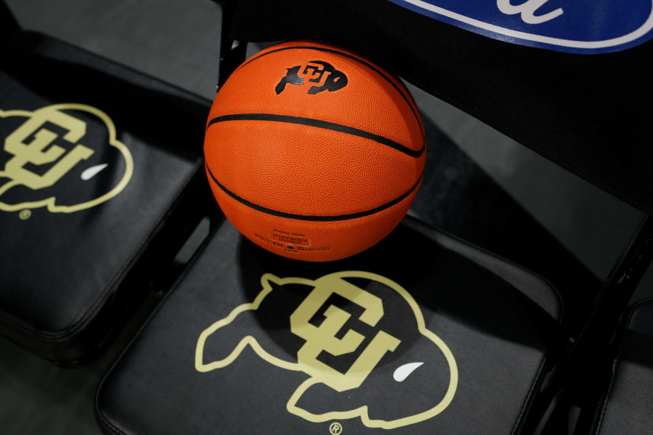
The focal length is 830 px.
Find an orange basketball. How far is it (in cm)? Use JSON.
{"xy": [314, 151], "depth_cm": 87.5}
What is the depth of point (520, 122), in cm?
90.4
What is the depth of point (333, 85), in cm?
88.9
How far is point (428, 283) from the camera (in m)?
1.01
